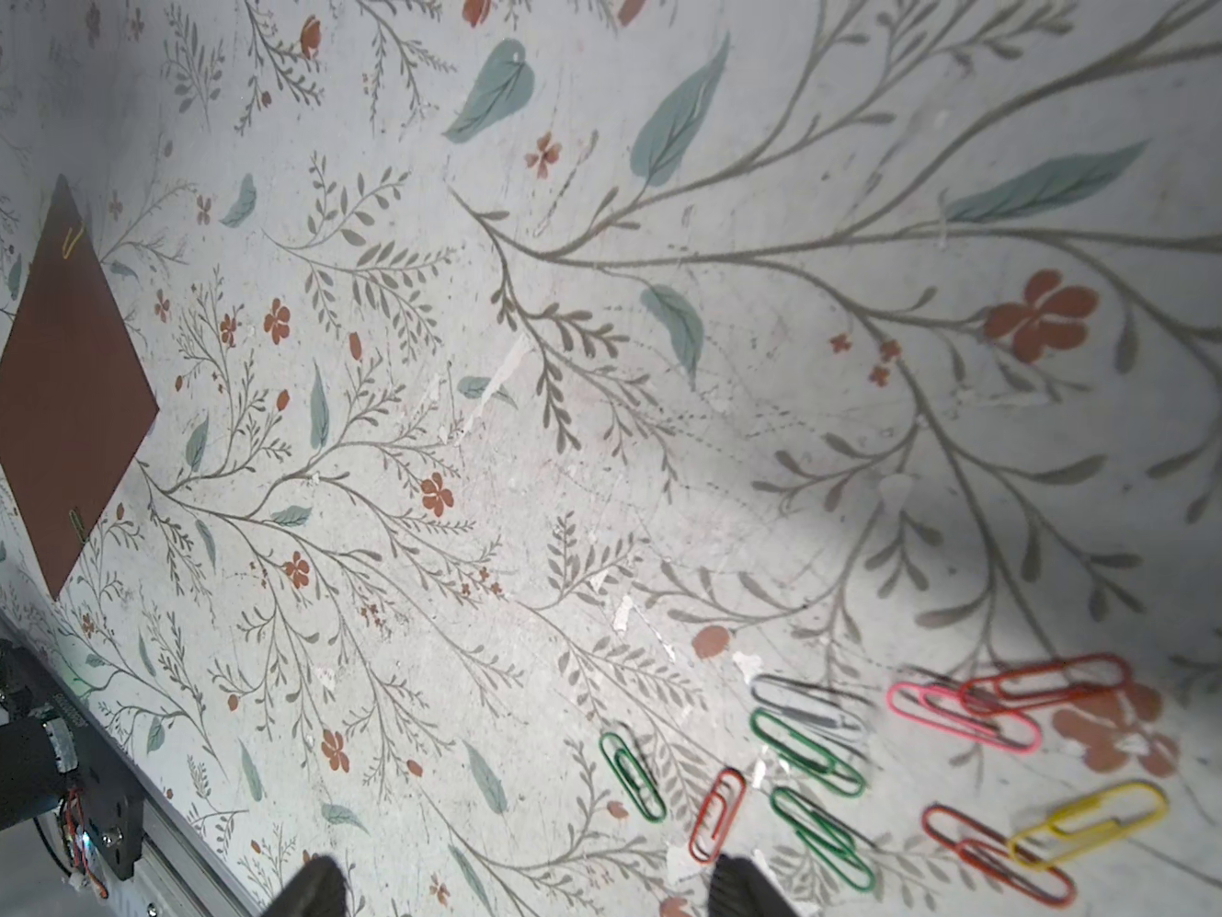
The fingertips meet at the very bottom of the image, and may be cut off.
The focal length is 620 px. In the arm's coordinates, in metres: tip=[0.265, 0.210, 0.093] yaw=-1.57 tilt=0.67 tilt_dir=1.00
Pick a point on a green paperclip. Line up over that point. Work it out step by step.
Green paperclip: at (816, 761)
Spot straight below the gripper: (715, 713)
Offset right in the picture: about 0.025 m
Offset up in the picture: about -0.006 m
Picture right, in the arm's axes = (cos(yaw), sin(yaw)) = (cos(-1.57), sin(-1.57)) = (0.001, -1.000)
Picture up, in the arm's axes = (-sin(yaw), cos(yaw)) = (1.000, 0.001)
Move = offset right * picture right + offset up * picture up = 0.025 * (0.001, -1.000) + (-0.006) * (1.000, 0.001) = (-0.006, -0.025) m
Target = tip + move = (0.265, 0.210) + (-0.006, -0.025) = (0.259, 0.185) m
Length of the move = sqrt((-0.006)^2 + (-0.025)^2) = 0.026 m
Lined up already (within 0.02 m)? 0.026 >= 0.02, so no
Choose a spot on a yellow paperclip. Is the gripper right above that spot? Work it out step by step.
Yellow paperclip: at (1110, 830)
Spot straight below the gripper: (715, 713)
Offset right in the picture: about 0.079 m
Offset up in the picture: about -0.005 m
Picture right, in the arm's axes = (cos(yaw), sin(yaw)) = (cos(-1.57), sin(-1.57)) = (0.001, -1.000)
Picture up, in the arm's axes = (-sin(yaw), cos(yaw)) = (1.000, 0.001)
Move = offset right * picture right + offset up * picture up = 0.079 * (0.001, -1.000) + (-0.005) * (1.000, 0.001) = (-0.005, -0.079) m
Target = tip + move = (0.265, 0.210) + (-0.005, -0.079) = (0.260, 0.131) m
Length of the move = sqrt((-0.005)^2 + (-0.079)^2) = 0.079 m
Lined up (within 0.02 m)? 0.079 >= 0.02, so no
